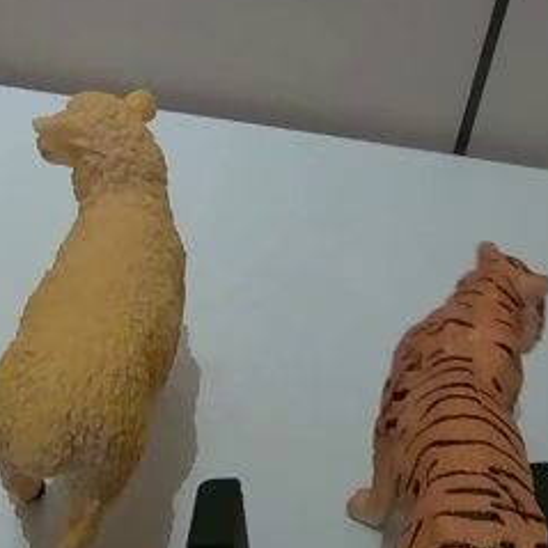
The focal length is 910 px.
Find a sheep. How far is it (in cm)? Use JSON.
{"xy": [88, 338], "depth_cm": 14.8}
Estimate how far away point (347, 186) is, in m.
0.294
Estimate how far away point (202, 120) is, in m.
0.305
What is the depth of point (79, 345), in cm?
14.6
